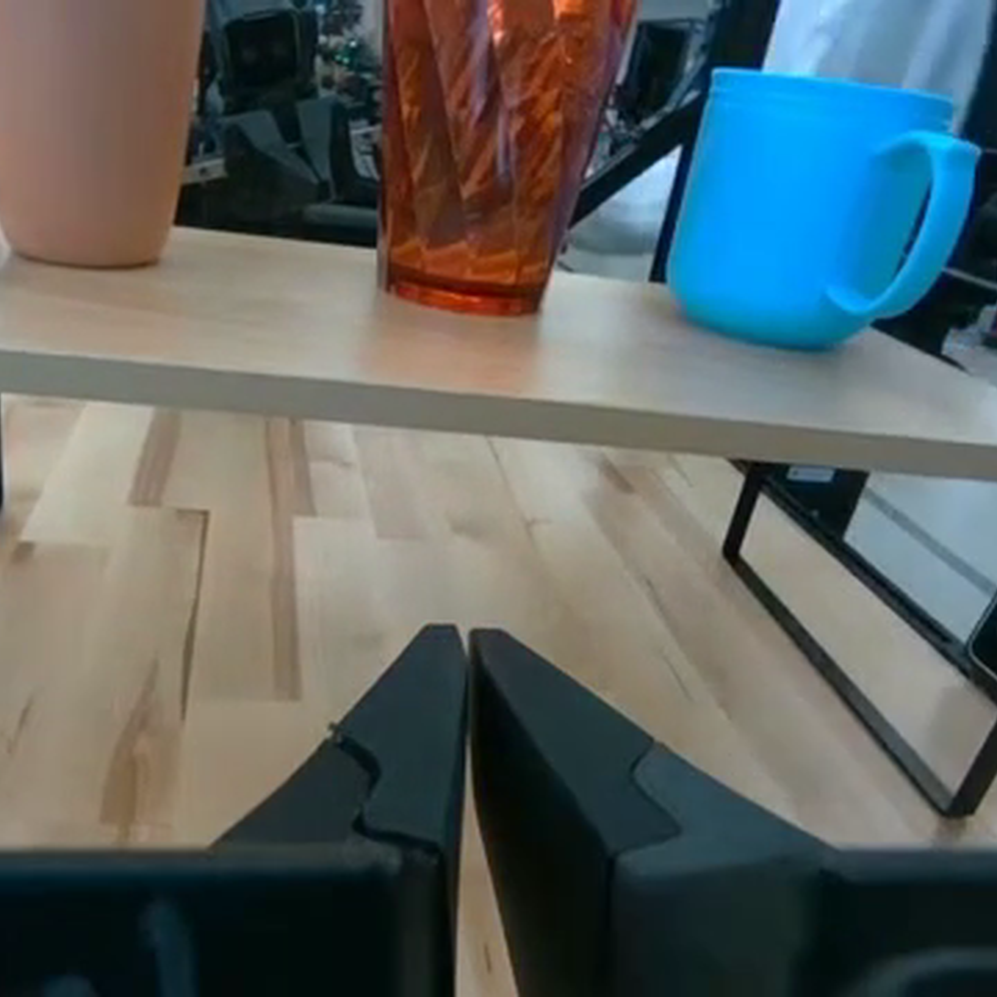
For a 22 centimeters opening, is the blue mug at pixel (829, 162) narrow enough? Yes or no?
yes
